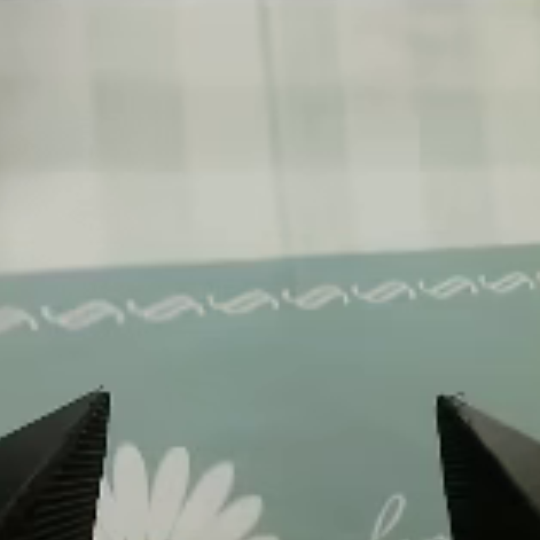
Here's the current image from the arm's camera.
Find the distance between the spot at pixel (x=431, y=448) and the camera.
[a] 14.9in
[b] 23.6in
a
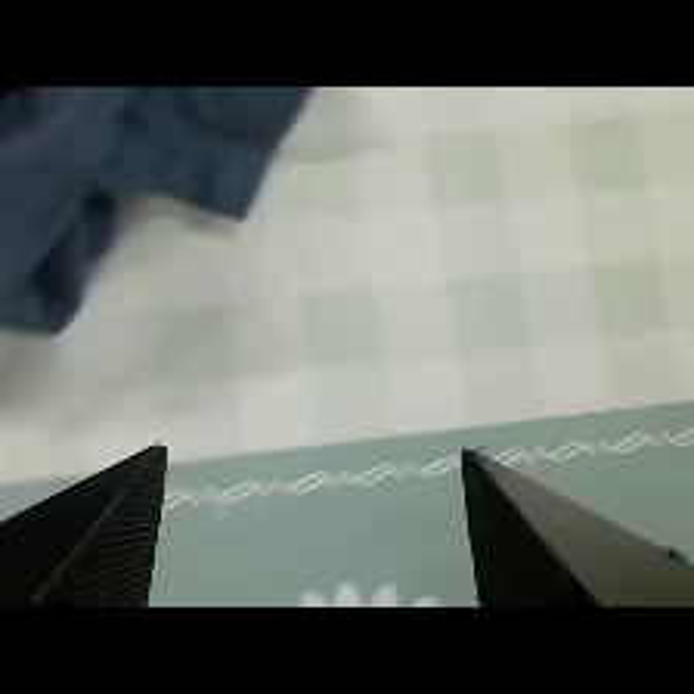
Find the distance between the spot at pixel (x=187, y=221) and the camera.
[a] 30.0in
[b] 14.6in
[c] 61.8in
b
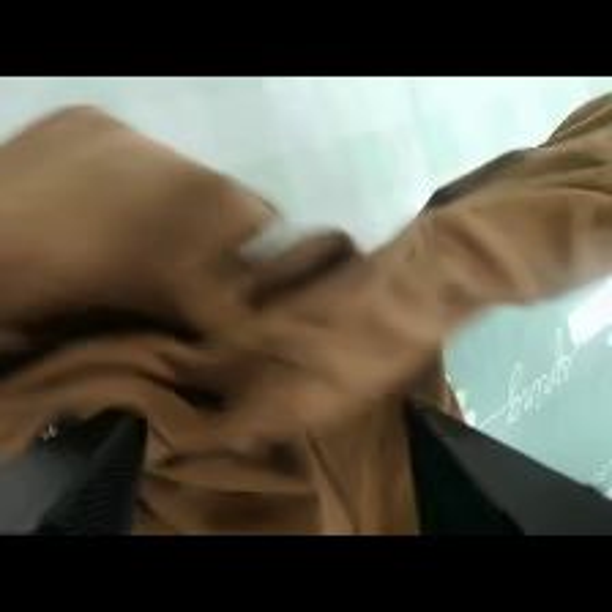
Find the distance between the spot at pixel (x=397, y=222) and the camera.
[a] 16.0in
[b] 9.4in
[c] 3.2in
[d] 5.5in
a
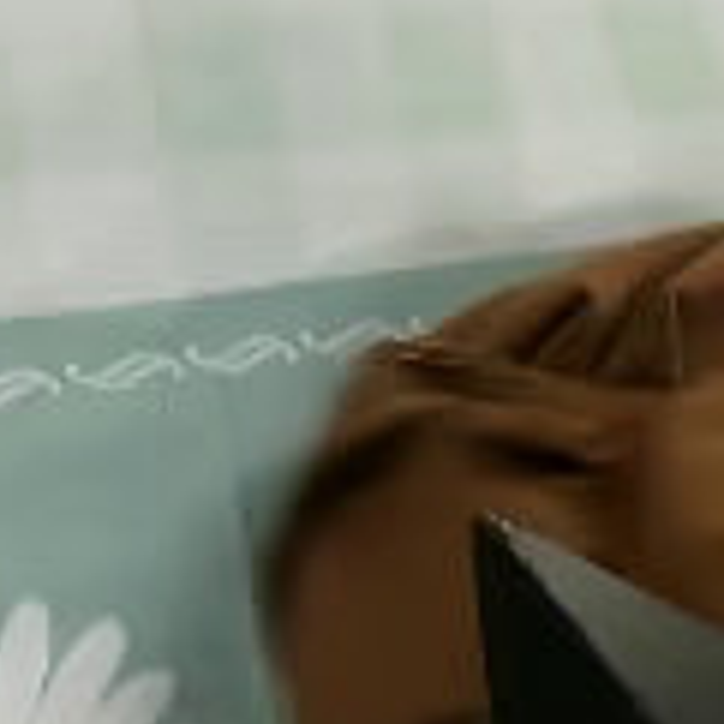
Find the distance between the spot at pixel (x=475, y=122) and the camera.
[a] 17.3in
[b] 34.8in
a
